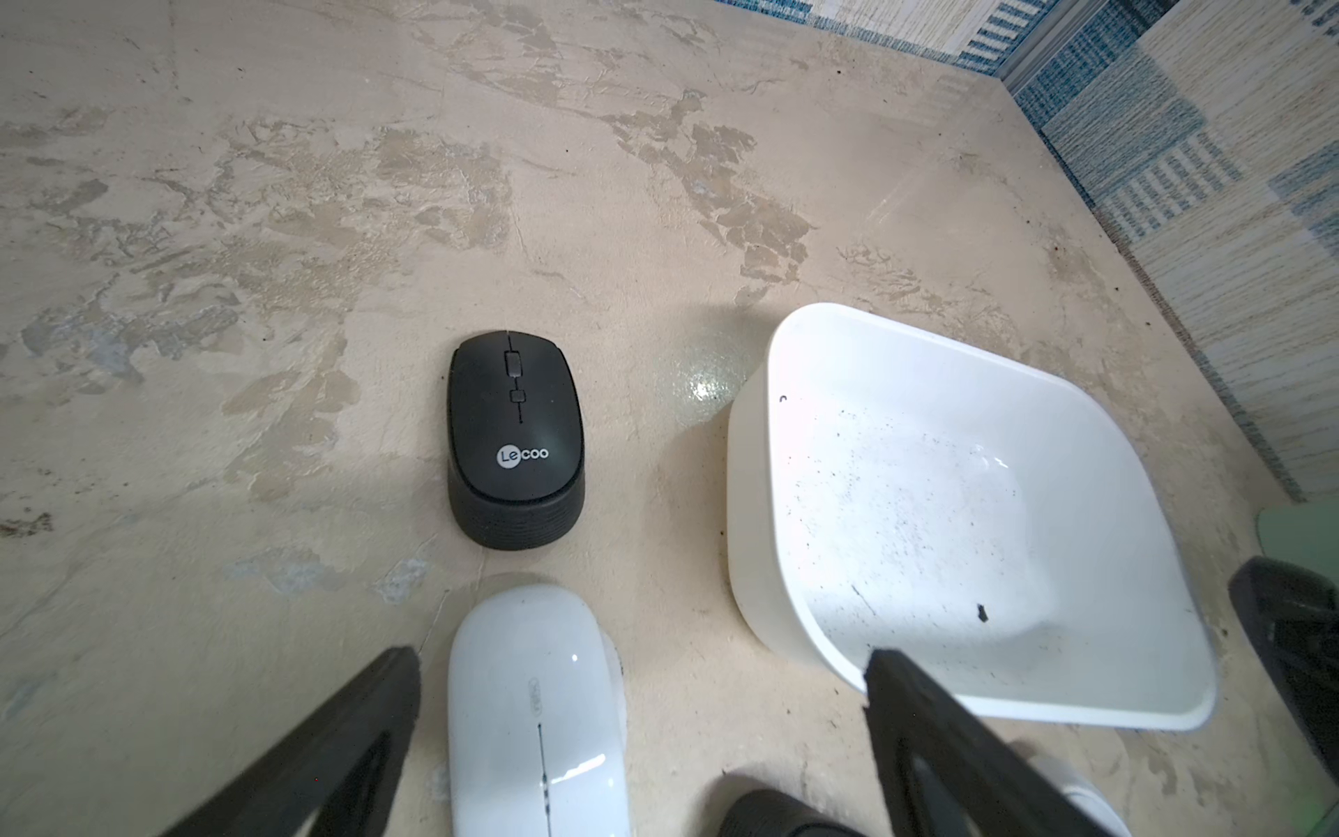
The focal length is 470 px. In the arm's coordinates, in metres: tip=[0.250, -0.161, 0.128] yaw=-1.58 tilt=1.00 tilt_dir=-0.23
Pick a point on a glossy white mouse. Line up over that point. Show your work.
Glossy white mouse: at (536, 709)
Going straight down, the gripper lands at: (574, 674)
Gap right in the image: about -0.013 m
Gap up in the image: about -0.010 m
Image right, in the arm's axes = (cos(yaw), sin(yaw)) = (cos(-1.58), sin(-1.58)) = (-0.009, -1.000)
Image up, in the arm's axes = (-sin(yaw), cos(yaw)) = (1.000, -0.009)
Move = gap right * image right + gap up * image up = -0.013 * (-0.009, -1.000) + (-0.010) * (1.000, -0.009) = (-0.010, 0.013) m
Target = tip + move = (0.250, -0.161) + (-0.010, 0.013) = (0.240, -0.148) m
Distance to move = sqrt((-0.010)^2 + 0.013^2) = 0.016 m
Lined up before the move (within 0.02 m)? 0.016 < 0.02, so yes
